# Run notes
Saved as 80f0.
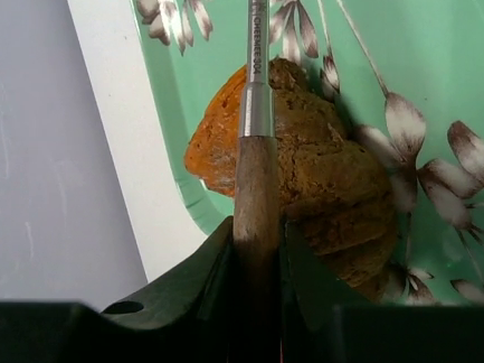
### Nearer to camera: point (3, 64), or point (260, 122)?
point (260, 122)

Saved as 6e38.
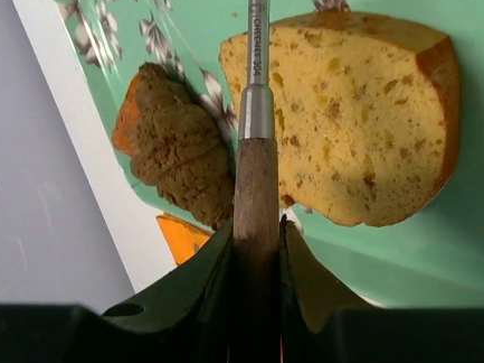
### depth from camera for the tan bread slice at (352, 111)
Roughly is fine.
15 centimetres

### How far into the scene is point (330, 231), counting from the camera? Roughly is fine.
23 centimetres

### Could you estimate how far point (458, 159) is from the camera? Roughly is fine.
15 centimetres

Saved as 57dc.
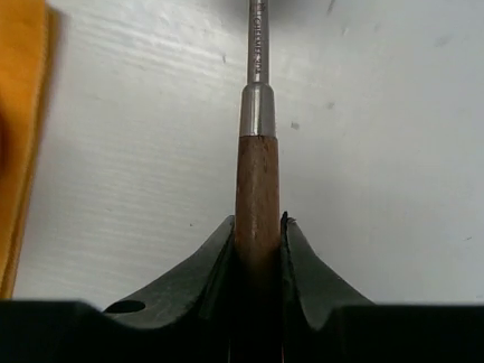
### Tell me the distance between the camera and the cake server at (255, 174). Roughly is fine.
11 centimetres

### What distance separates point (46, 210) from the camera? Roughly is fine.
24 centimetres

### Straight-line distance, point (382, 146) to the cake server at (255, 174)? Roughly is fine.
14 centimetres

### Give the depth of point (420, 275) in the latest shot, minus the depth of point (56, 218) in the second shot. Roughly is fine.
-55 centimetres

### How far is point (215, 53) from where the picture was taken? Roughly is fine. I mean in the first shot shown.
26 centimetres

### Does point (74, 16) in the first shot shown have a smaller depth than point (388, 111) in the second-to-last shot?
nope

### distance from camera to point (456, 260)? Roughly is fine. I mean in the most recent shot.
24 centimetres

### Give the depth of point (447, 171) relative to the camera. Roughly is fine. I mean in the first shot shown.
14 centimetres

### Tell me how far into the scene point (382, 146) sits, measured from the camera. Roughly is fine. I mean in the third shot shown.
23 centimetres

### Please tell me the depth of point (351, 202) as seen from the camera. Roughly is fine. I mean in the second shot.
16 centimetres

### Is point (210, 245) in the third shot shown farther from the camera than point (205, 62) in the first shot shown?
nope

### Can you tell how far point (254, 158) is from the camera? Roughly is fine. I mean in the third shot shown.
11 centimetres

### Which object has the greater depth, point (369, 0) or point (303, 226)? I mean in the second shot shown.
point (303, 226)

